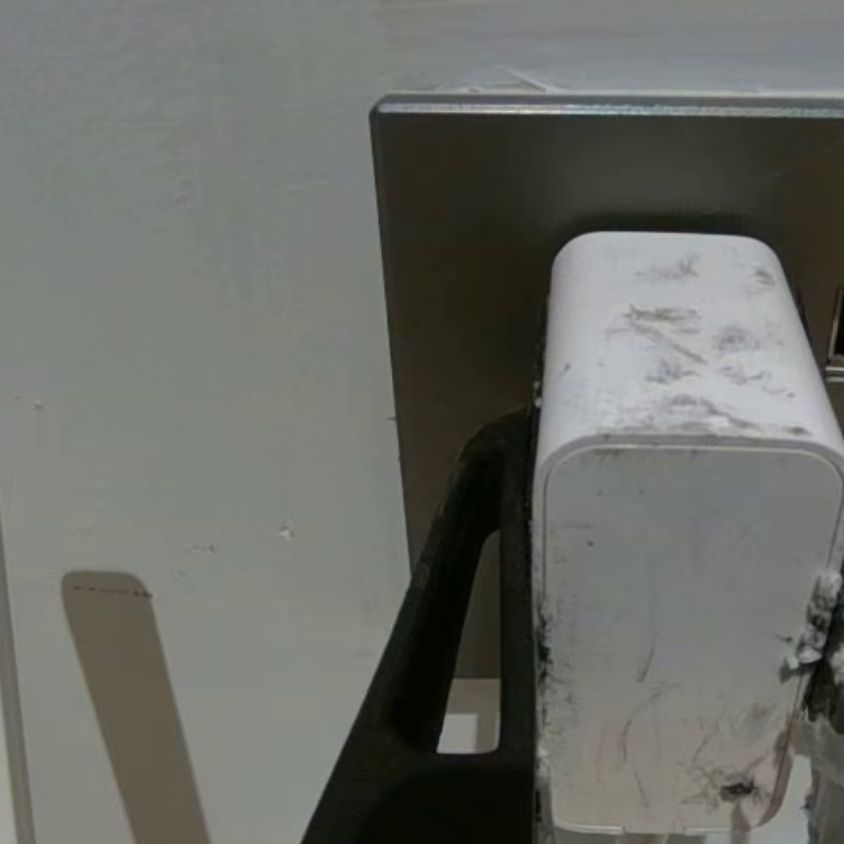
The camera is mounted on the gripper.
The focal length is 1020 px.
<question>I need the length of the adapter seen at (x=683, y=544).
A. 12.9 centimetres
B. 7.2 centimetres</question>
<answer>B</answer>
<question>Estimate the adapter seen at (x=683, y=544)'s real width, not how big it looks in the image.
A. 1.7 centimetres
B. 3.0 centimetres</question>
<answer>B</answer>
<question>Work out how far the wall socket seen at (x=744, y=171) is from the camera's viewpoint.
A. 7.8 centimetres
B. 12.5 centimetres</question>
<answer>B</answer>
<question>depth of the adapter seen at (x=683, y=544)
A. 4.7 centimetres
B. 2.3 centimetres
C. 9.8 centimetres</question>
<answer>C</answer>
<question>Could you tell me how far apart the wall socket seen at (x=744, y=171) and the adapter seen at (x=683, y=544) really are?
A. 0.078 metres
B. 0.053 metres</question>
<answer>B</answer>
